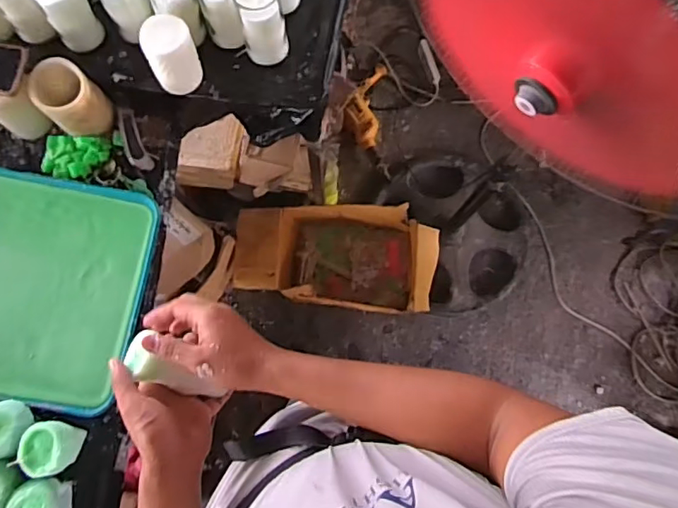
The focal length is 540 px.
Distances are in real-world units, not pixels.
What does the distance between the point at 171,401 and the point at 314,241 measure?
3.038ft

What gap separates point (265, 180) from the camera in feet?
3.83

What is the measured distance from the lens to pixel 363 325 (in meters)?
1.50

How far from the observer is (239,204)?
147.9 centimetres

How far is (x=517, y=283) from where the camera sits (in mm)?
1515

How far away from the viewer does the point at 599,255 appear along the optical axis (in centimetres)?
153.0

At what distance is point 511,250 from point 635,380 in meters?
0.49

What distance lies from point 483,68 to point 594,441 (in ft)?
1.74

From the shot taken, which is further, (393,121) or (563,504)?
(393,121)

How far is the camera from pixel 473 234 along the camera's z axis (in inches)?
57.84

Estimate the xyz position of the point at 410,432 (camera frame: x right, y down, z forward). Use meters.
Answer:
(0.067, 0.166, 0.504)

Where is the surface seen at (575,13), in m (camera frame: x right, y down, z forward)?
(0.229, -0.233, 0.525)

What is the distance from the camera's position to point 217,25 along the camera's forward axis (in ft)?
2.66

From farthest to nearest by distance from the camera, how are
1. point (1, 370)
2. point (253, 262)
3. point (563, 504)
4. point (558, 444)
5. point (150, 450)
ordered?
1. point (253, 262)
2. point (1, 370)
3. point (150, 450)
4. point (558, 444)
5. point (563, 504)

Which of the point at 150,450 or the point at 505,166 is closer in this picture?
the point at 150,450

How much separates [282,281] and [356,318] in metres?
0.25

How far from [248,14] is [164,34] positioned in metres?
0.12

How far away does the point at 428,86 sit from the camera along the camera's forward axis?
1581 millimetres

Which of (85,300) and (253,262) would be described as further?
(253,262)

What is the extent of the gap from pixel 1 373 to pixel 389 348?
0.95 m

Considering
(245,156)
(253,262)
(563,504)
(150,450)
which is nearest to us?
(563,504)

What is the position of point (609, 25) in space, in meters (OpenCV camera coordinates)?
(0.261, -0.221, 0.523)

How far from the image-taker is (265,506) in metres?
0.48
